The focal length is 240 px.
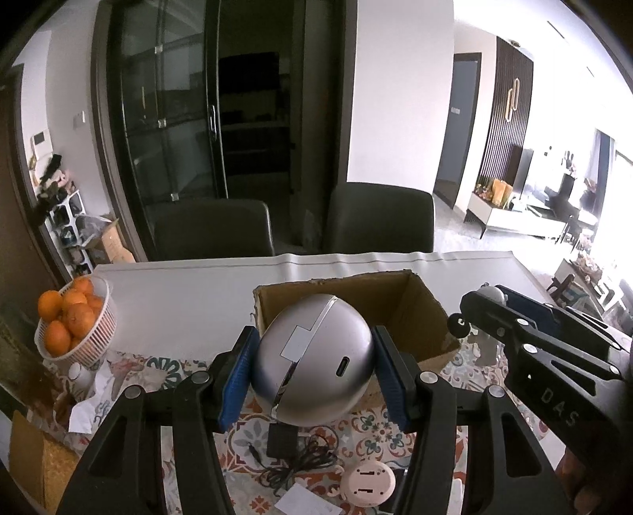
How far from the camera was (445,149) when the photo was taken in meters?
2.991

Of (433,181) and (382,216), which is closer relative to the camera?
(382,216)

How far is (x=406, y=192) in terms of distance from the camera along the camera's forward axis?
745 millimetres

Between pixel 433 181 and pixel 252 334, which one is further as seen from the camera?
pixel 433 181

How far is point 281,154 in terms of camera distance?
2.720m

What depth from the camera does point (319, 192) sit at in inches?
62.09

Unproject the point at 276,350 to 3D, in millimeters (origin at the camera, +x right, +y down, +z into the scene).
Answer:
(-15, 32, 93)

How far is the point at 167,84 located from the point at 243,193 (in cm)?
172.2

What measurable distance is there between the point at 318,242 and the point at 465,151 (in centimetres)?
218.0

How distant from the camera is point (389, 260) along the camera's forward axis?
0.619 meters

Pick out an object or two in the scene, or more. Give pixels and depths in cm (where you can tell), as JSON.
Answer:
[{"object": "coiled cable", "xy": [295, 456]}, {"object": "open cardboard box", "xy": [415, 313], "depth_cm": 34.6}, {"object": "round pinkish plug disc", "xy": [368, 481]}, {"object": "table", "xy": [178, 293], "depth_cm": 50.1}]

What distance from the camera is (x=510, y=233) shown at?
7.626 feet

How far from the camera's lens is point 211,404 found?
6.7 centimetres

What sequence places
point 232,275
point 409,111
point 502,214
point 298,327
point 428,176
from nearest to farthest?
point 298,327, point 232,275, point 409,111, point 428,176, point 502,214

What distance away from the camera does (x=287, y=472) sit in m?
0.232

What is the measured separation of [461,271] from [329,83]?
125.6 cm

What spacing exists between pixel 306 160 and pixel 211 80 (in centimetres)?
78.3

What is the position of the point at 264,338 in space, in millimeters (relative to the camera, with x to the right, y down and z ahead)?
(-21, 30, 100)
